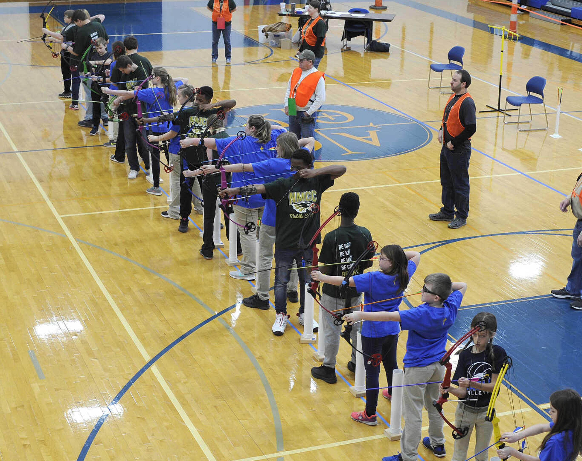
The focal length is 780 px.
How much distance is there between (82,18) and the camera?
1322cm

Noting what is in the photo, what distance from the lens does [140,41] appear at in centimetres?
2000

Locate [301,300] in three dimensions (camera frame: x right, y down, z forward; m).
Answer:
(0.10, 0.72, 7.98)

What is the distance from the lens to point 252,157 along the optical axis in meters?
8.08

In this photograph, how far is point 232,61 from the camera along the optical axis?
18.5 meters

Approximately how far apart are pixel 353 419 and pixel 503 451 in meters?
1.88

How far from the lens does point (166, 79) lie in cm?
1004

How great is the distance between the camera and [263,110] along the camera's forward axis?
1451 centimetres

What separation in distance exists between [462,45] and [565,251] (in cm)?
1202

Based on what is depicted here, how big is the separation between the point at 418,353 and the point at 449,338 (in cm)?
210

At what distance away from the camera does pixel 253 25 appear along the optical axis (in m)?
22.7

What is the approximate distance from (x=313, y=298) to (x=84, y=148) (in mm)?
6841

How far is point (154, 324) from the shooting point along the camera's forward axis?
25.7ft

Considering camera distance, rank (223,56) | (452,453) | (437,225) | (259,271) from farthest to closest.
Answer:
1. (223,56)
2. (437,225)
3. (259,271)
4. (452,453)

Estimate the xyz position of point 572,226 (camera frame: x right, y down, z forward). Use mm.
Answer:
(3736, -47, 10245)

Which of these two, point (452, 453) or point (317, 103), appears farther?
point (317, 103)

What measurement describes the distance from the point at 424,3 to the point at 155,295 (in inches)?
820

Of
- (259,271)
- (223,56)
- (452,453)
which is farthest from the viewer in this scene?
(223,56)

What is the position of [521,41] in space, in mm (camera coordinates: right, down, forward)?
(6293, -5159, 21150)

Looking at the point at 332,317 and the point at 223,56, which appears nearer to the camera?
the point at 332,317

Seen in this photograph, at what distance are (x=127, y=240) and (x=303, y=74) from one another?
365 cm

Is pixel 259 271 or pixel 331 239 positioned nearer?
pixel 331 239

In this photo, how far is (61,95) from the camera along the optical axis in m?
15.2
